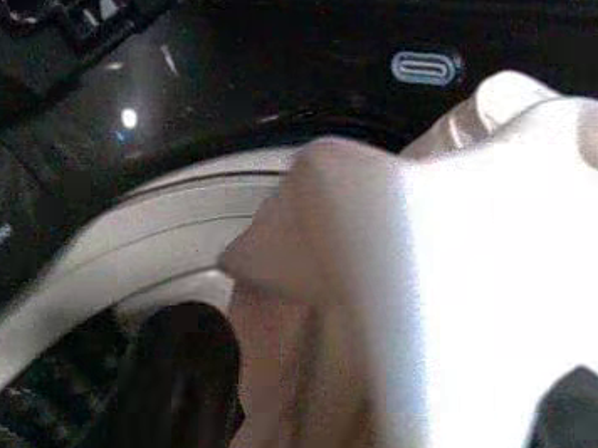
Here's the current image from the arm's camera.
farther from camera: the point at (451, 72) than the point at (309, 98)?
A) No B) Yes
A)
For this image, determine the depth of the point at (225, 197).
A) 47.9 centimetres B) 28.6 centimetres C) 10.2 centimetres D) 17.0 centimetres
A)
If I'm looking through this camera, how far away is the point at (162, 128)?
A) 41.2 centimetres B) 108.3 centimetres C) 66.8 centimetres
A)
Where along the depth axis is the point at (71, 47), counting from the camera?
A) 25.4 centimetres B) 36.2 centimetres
B)
